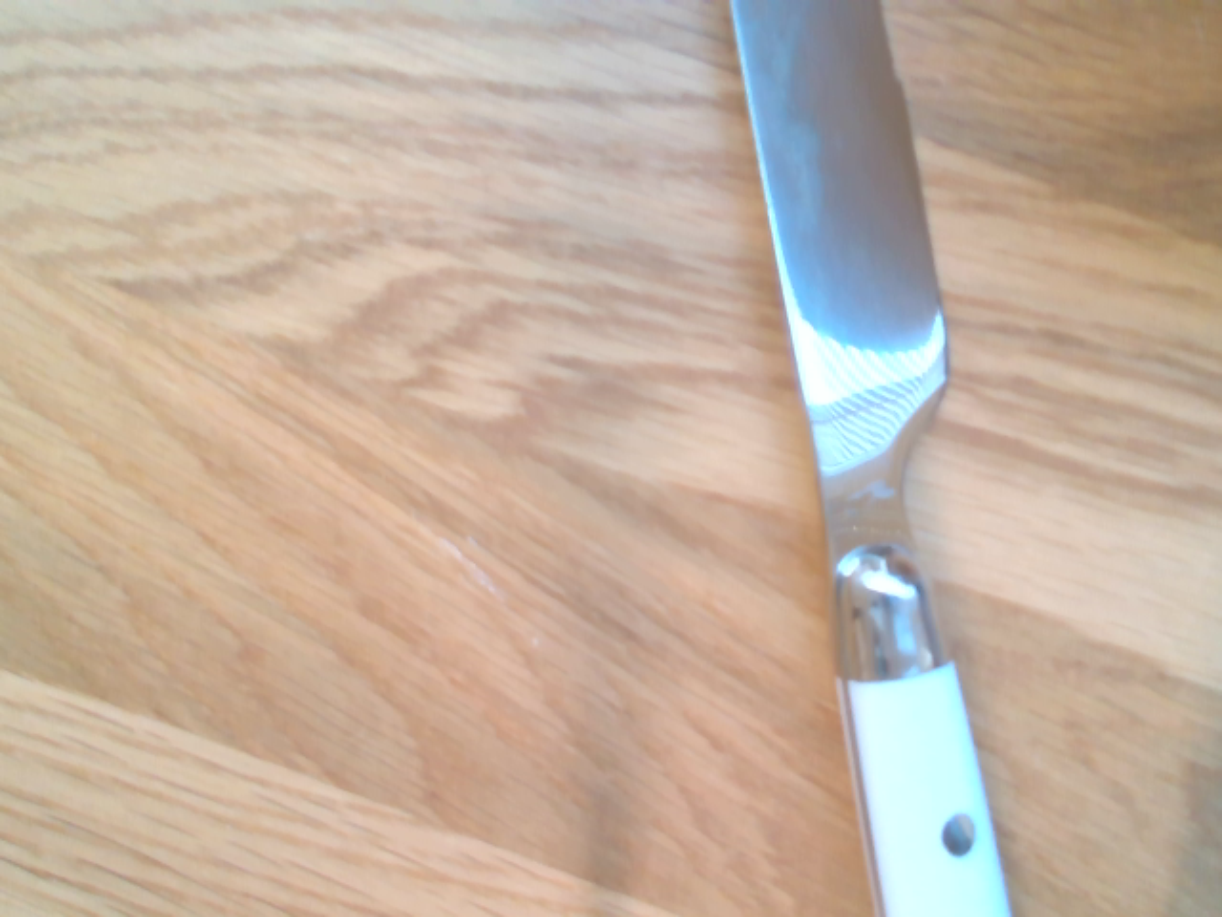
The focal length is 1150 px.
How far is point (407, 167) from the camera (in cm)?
15.3
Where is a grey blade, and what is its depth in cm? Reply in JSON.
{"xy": [825, 96], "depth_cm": 14.8}
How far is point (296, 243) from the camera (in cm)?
15.5
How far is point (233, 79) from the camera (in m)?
0.153
